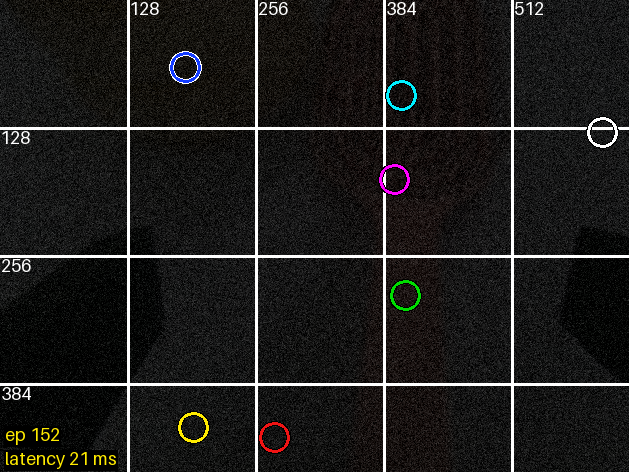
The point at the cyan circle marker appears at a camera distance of 17 cm.
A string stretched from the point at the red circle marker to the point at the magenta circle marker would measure 9 cm.
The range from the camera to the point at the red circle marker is 14 cm.
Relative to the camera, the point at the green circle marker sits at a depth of 13 cm.
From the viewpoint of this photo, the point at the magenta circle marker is 15 cm away.
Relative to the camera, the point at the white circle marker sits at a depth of 17 cm.
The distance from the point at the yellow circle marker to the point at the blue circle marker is 12 cm.
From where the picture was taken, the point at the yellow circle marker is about 14 cm away.
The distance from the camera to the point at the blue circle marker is 14 cm.
